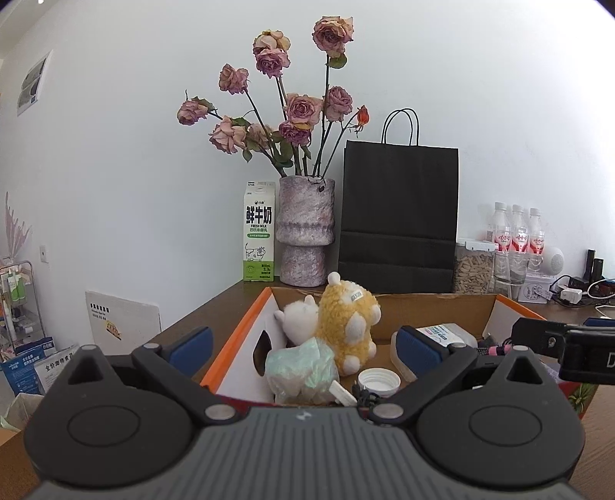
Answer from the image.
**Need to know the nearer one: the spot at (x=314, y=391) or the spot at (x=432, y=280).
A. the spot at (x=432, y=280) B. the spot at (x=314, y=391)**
B

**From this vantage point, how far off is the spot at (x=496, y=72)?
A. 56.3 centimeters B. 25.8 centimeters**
A

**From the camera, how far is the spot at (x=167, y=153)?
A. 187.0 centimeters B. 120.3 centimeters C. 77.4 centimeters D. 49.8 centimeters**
C

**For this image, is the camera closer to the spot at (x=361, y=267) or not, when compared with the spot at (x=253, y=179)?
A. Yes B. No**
A

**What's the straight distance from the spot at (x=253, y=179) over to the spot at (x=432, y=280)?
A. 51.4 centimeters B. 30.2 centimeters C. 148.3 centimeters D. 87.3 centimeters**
A

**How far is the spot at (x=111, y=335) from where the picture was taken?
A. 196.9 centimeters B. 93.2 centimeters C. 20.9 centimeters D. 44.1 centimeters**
B

